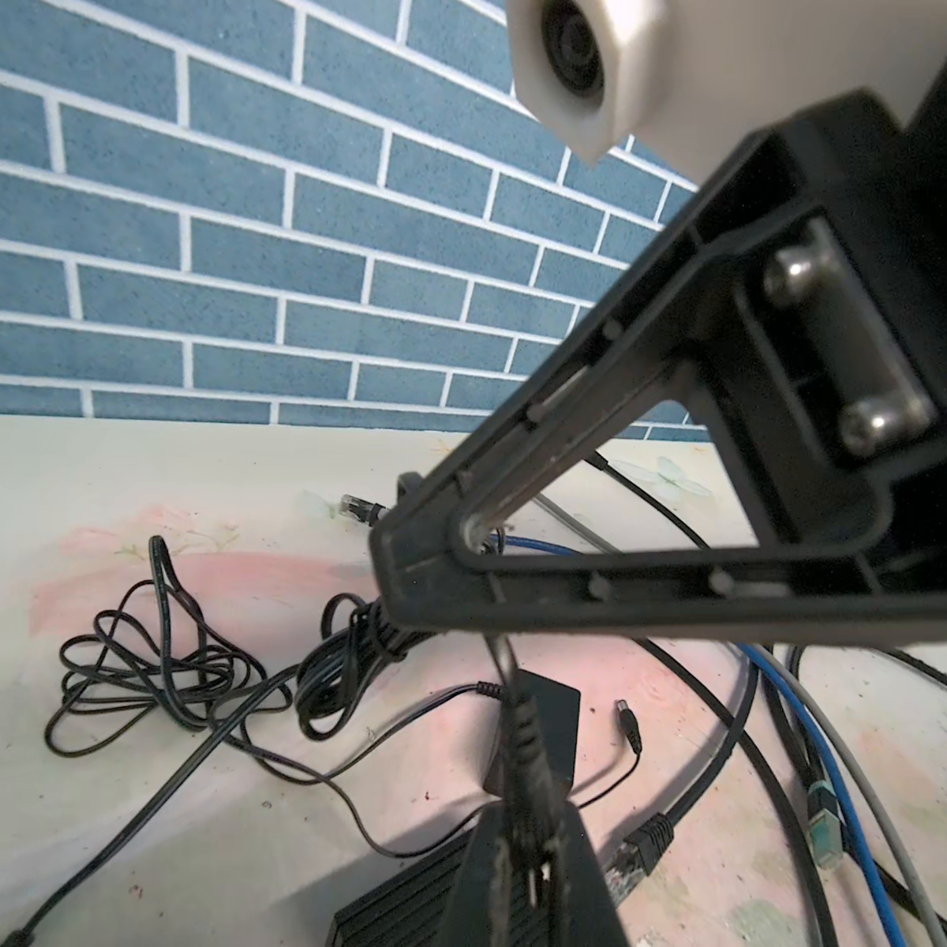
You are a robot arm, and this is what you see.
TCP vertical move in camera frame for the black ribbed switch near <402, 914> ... down
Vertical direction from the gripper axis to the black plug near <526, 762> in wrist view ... up
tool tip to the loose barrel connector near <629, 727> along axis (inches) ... 6
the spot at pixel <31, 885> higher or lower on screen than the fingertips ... lower
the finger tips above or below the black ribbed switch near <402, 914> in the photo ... above
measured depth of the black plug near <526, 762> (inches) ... 3
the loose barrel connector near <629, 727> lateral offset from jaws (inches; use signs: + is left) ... -2
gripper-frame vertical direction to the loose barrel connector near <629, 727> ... down
